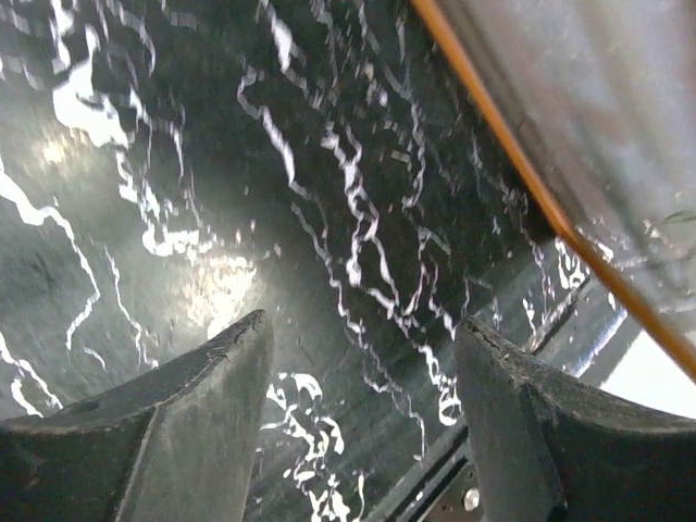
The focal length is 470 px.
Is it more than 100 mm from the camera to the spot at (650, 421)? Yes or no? No.
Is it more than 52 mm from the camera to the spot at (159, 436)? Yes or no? Yes.
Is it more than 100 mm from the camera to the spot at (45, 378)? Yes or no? Yes.
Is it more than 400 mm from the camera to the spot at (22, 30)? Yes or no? No.
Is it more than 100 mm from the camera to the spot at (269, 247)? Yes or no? Yes.
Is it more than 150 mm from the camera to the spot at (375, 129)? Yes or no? Yes.
